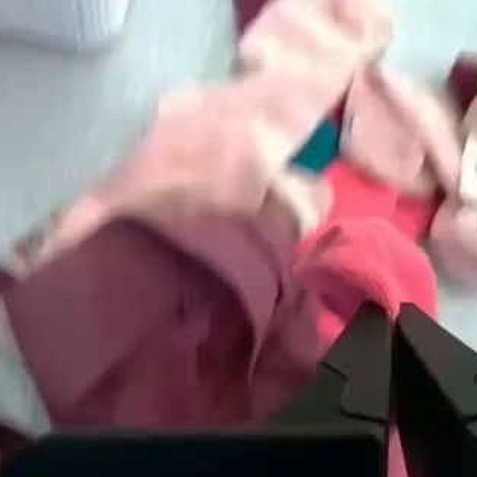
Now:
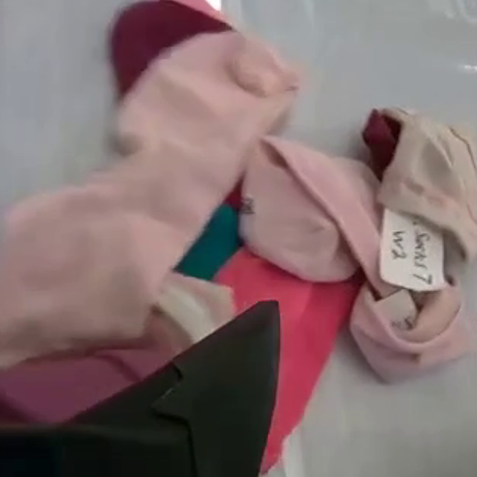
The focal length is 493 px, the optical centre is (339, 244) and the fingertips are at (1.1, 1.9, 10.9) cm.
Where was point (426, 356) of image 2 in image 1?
out of view
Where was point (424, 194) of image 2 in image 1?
out of view
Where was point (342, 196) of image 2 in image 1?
[428, 124]
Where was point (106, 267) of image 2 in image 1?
[233, 155]
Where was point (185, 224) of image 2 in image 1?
[295, 130]
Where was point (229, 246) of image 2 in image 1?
[330, 153]
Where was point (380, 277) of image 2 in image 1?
[461, 192]
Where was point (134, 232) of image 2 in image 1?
[254, 132]
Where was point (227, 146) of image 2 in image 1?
[330, 74]
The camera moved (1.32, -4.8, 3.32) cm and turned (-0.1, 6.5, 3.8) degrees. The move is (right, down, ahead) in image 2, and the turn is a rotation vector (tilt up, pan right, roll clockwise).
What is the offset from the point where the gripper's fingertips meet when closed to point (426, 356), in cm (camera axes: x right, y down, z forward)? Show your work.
Match in image 1: out of view, so can't triangulate
Depth ≈ 24.1 cm
Right of the camera = (x - centre x) · depth / focal length = (426 - 339) · 24.1 / 493 = 4.3 cm
Down from the camera = (y - centre y) · depth / focal length = (356 - 244) · 24.1 / 493 = 5.5 cm
From the fingertips = (right, down, depth) - fingertips = (4.3, 5.5, 24.1) - (1.1, 1.9, 10.9) = (3.2, 3.6, 13.2) cm
If I closed now, would that point be between the fingertips? no
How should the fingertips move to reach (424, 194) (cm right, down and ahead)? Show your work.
Match in image 1: out of view, so can't triangulate
Depth ≈ 26.3 cm
Right of the camera = (x - centre x) · depth / focal length = (424 - 339) · 26.3 / 493 = 4.5 cm
Down from the camera = (y - centre y) · depth / focal length = (194 - 244) · 26.3 / 493 = -2.7 cm
From the fingertips = (right, down, depth) - fingertips = (4.5, -2.7, 26.3) - (1.1, 1.9, 10.9) = (3.4, -4.6, 15.4) cm
If I closed now, would that point be between the fingertips? no
